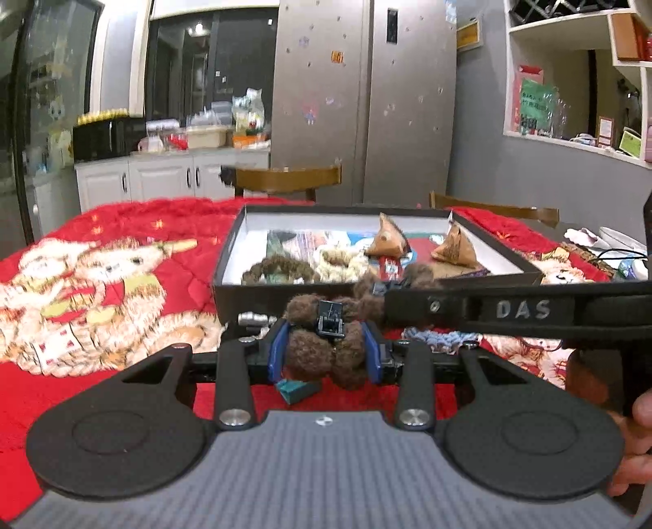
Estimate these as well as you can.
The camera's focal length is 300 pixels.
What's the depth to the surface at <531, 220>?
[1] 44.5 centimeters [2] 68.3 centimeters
[2]
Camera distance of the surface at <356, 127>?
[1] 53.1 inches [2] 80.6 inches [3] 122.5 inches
[1]
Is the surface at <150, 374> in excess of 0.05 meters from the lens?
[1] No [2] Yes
[2]
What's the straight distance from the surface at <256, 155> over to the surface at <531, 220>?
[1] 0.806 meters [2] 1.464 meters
[2]
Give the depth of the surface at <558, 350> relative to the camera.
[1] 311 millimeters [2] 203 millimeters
[2]
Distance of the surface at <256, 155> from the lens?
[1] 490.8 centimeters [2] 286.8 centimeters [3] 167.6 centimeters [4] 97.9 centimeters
[3]
